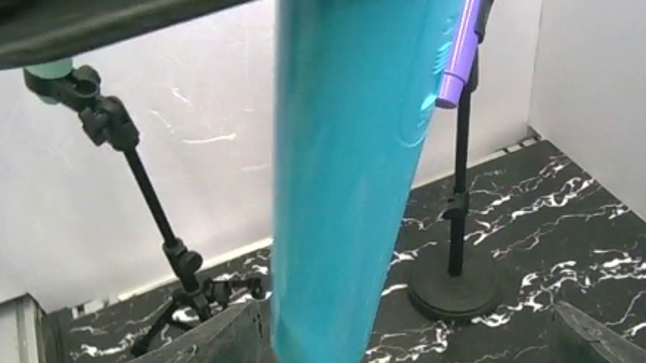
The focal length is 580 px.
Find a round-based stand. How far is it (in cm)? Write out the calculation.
Position in the image: (443, 297)
Opposite edges: (409, 282), (499, 282)
Apparent size = 499 - 409 = 90 px
Real size ~ 10.6 cm
Distance from the camera = focal length * real size / apparent size = 580 * 10.6 / 90 = 68.3 cm
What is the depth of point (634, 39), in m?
0.686
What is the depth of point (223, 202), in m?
0.748
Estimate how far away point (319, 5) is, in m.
0.094
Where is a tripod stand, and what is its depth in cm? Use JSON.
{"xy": [75, 87], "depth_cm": 41.8}
